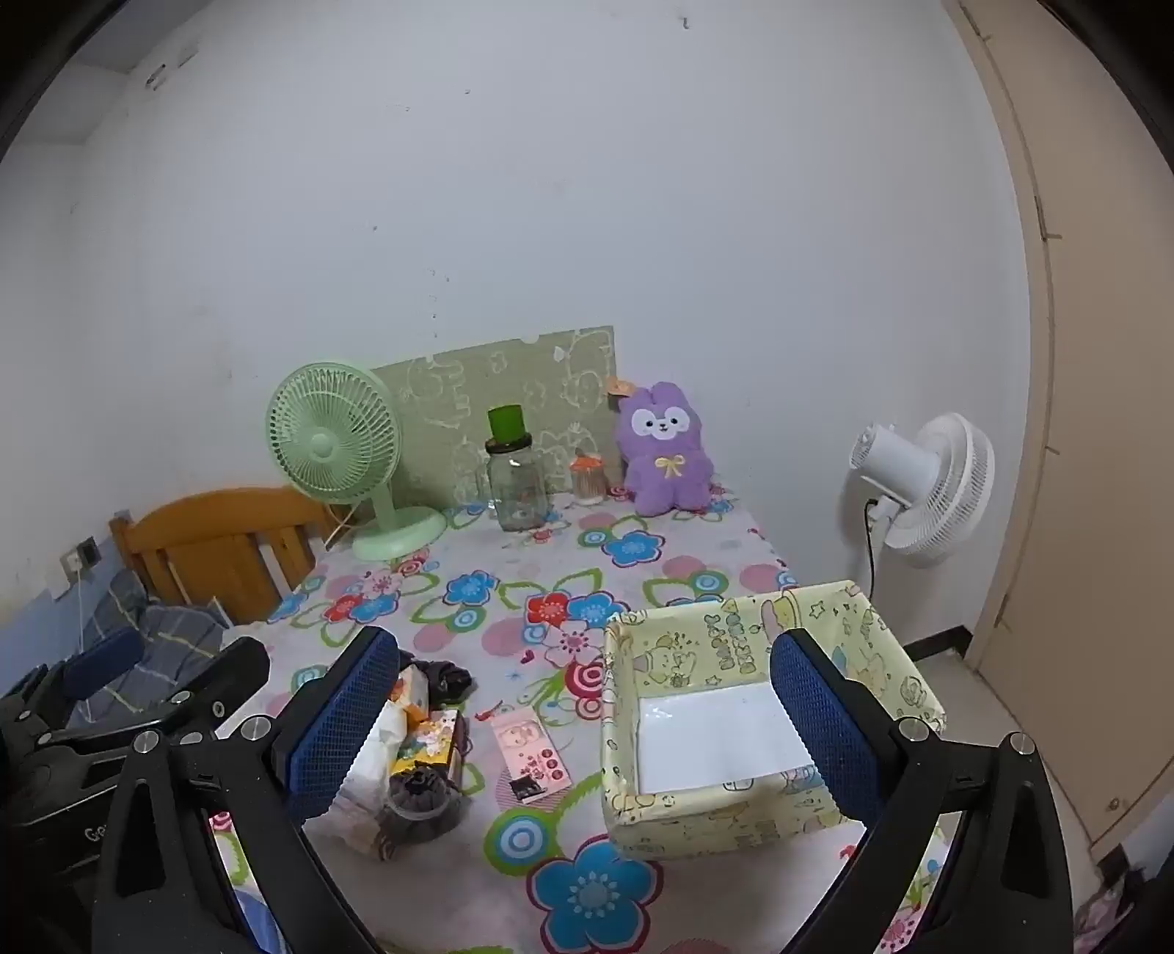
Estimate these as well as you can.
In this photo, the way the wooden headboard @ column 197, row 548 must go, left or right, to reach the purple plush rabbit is right.
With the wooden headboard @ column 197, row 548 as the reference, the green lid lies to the right in the picture.
